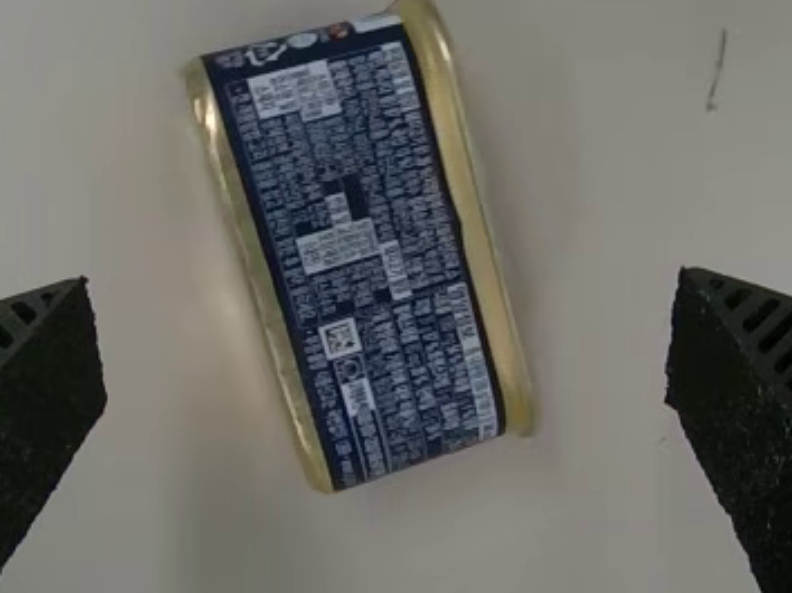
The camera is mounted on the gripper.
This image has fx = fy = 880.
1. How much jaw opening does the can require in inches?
1.9 inches
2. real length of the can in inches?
3.6 inches
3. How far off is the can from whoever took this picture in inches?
6.9 inches
